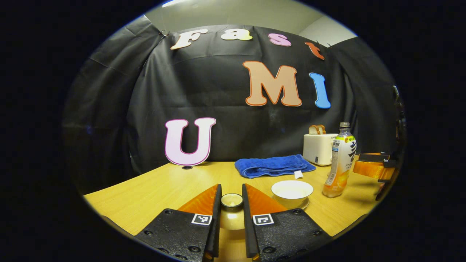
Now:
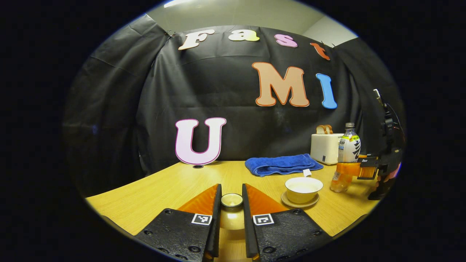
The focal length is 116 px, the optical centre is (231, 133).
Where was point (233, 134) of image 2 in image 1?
[222, 135]
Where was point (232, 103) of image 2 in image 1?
[222, 102]
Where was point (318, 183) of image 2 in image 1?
[308, 187]
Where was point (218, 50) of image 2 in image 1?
[209, 49]
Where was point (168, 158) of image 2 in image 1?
[158, 158]
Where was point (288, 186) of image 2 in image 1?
[274, 191]
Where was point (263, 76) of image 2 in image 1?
[254, 76]
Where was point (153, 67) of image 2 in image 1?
[145, 67]
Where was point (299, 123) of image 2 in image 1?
[291, 123]
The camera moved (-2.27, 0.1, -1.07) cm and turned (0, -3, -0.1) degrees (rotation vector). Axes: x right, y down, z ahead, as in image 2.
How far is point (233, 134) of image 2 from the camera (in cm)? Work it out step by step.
Same point in image 1: (222, 135)
Lens distortion: small
With the camera's turn undone = (222, 135) rotated by (0, 3, 0.1) degrees = (228, 135)
Disparity in x = 228 - 233 = -5 px, too small to triangulate
Estimated depth ≈ 63.8 cm
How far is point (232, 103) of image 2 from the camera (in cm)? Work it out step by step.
Same point in image 1: (222, 102)
Lens distortion: too large to triangulate
Estimated depth ≈ 61.6 cm
